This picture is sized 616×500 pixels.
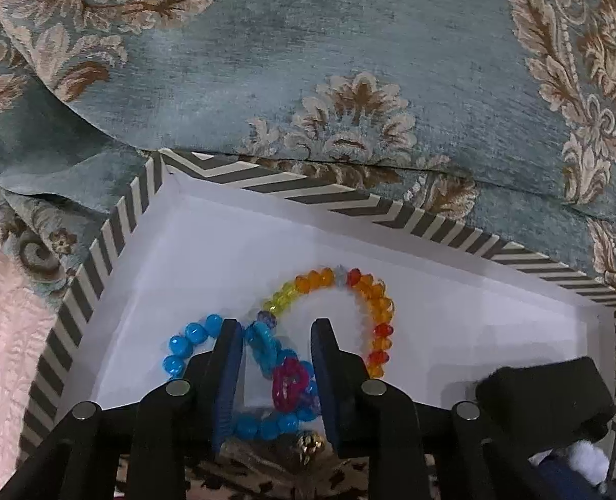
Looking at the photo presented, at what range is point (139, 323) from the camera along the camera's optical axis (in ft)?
0.40

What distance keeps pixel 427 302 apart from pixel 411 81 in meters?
0.10

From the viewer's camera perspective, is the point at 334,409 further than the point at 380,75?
No

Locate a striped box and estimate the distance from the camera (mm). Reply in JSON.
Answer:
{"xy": [257, 184], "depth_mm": 138}

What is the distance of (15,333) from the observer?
11.5 cm

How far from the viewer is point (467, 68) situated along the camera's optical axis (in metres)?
0.11

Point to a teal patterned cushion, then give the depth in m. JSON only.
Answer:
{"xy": [328, 58], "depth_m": 0.122}

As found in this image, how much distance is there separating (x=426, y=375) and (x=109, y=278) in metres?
0.14

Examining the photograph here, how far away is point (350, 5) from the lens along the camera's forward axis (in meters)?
0.10

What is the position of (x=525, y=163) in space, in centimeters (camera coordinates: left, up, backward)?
(-11.7, 4.5, -13.3)

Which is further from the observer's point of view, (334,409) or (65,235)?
(65,235)

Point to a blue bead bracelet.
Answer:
[180,349]

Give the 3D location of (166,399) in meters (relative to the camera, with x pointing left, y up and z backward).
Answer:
(0.035, -0.039, -0.069)

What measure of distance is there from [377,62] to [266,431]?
162 mm

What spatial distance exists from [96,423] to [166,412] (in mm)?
20

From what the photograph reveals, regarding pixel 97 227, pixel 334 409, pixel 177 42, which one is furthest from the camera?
pixel 97 227

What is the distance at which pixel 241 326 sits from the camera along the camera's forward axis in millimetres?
114

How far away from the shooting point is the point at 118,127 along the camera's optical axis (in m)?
0.13

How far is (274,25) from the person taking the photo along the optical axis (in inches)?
4.34

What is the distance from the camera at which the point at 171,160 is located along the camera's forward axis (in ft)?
0.43

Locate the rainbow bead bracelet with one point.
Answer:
(371,303)
